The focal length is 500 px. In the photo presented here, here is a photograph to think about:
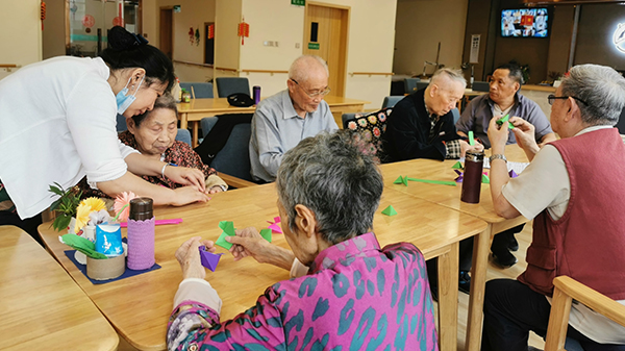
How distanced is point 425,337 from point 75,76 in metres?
1.32

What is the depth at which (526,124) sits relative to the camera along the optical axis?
276 centimetres

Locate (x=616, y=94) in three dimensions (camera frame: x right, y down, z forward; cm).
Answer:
(111, -30, 184)

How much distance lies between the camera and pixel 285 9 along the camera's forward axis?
875cm

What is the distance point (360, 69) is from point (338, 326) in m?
9.50

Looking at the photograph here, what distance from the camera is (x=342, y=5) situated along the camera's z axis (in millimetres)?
9461

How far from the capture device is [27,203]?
1667 mm

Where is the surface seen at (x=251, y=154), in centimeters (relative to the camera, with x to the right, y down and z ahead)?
(-36, -12, 297)

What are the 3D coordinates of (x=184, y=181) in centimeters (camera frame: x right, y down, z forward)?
(-53, 3, 210)

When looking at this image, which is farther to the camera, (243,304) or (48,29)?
(48,29)

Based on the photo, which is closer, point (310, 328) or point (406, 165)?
point (310, 328)

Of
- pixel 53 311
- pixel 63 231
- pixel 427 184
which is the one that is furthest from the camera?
pixel 427 184

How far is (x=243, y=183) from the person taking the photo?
272 cm

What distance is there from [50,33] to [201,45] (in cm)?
325

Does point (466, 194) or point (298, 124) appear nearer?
point (466, 194)

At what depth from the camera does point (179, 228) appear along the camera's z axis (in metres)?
1.75

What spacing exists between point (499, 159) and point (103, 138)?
1.59 m

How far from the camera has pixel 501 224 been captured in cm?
219

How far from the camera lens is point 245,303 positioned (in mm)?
1300

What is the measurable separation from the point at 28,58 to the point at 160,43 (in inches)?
239

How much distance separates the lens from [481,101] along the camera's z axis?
4.00m

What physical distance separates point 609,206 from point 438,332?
3.20ft

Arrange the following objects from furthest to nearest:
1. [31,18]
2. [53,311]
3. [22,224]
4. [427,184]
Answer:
[31,18] > [427,184] > [22,224] > [53,311]
